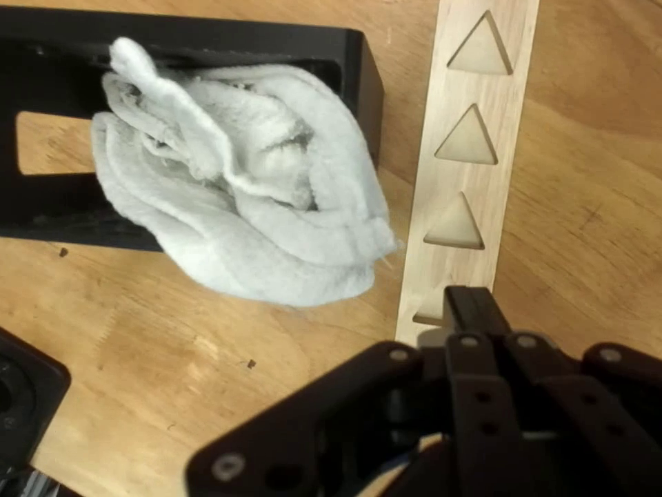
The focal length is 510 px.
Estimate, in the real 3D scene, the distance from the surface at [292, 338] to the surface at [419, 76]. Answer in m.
It comes to 0.177 meters.
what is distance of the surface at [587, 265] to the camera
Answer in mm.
Somewhere near 290 millimeters.
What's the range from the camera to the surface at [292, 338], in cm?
I'd estimate 32.5 centimeters.
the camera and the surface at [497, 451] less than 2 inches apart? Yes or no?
No
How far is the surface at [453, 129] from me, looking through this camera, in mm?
Somewhere near 280 millimeters.
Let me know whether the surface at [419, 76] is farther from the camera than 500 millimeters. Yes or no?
No
